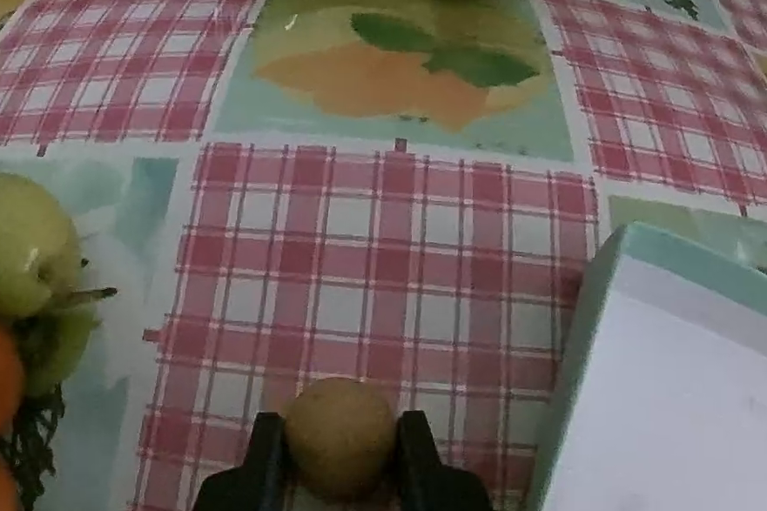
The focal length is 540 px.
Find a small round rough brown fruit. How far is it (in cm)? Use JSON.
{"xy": [339, 426], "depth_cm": 10.9}
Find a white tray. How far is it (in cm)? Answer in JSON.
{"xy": [726, 426], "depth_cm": 12.0}
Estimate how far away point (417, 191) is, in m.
0.151
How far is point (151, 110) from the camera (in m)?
0.168
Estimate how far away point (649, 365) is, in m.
0.129
